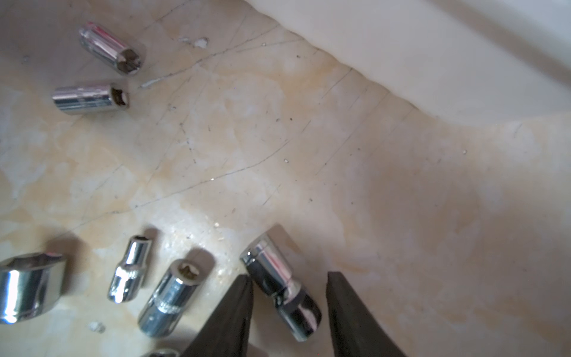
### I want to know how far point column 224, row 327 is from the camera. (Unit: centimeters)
6.8

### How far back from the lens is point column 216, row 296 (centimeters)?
10.2

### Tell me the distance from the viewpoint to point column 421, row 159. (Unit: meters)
0.109

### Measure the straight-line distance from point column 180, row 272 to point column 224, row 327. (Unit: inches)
1.4

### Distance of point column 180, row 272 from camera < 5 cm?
nope

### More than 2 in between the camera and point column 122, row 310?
yep

